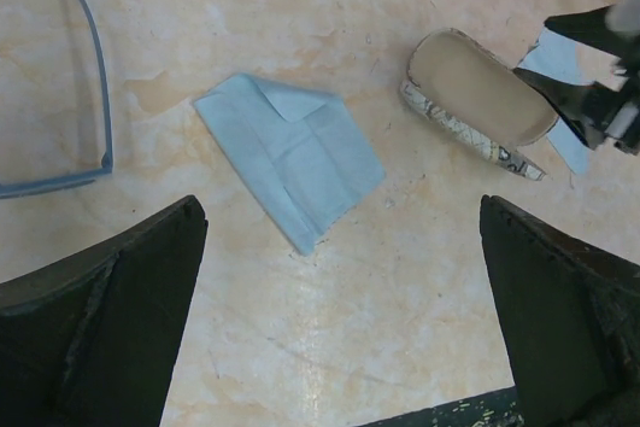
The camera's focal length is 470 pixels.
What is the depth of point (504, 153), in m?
0.405
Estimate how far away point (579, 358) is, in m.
0.087
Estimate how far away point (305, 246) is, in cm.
34.8
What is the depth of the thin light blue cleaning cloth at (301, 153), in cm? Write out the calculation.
True size ~ 12.9 cm
Opposite edges: (249, 75), (342, 214)
Size in the image = sqrt((342 - 249)**2 + (214 - 75)**2) = 167 px
Depth = focal length * true size / size in the image = 470 * 12.9 / 167 = 36.3 cm
